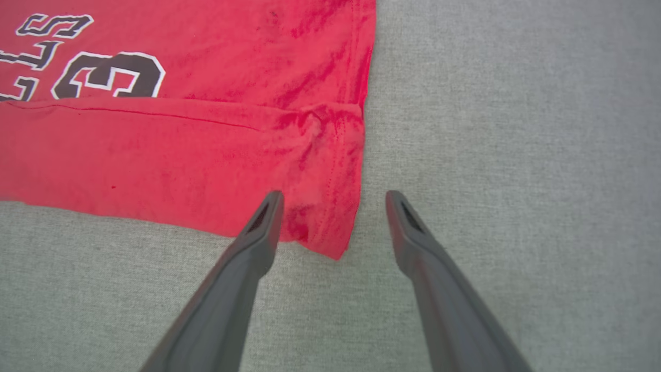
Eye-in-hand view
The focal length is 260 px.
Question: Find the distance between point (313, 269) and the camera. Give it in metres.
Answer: Close to 0.147m.

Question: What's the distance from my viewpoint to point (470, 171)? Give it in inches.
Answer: 6.2in or so.

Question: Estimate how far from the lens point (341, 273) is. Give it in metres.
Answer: The depth is 0.146m.

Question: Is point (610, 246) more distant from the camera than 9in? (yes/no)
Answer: No.

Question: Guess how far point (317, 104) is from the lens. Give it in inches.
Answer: About 6.1in from the camera.

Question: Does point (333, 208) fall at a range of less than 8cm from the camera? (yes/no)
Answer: No.

